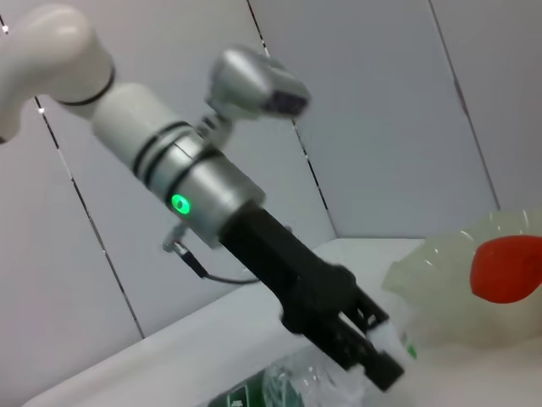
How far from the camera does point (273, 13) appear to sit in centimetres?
87.0

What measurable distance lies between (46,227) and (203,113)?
0.32 m

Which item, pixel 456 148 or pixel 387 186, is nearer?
pixel 456 148

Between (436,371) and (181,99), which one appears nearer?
(436,371)

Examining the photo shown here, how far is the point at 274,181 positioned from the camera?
3.100ft

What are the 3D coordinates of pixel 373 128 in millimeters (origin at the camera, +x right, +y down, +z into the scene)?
(145, -115, 771)

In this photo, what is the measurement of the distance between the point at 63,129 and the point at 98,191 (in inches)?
4.29

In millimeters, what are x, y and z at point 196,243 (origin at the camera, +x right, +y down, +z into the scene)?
(-139, 68, 891)

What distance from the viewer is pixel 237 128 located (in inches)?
36.09

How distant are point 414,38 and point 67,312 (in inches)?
25.37

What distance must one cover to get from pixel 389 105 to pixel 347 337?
447 mm

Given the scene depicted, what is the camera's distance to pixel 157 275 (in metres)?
0.86

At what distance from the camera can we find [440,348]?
45.0cm

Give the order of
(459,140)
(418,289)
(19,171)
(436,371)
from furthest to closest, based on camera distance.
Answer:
(19,171), (459,140), (418,289), (436,371)

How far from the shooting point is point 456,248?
541 millimetres

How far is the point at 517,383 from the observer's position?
0.36 metres

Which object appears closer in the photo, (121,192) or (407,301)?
(407,301)

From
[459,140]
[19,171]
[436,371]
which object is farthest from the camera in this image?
[19,171]

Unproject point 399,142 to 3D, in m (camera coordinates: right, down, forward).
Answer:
(0.175, -0.088, 0.735)

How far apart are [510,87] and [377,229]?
0.36 metres

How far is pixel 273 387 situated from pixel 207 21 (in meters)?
0.69

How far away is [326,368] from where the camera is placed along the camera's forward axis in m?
0.38

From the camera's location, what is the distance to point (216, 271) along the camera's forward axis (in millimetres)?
903
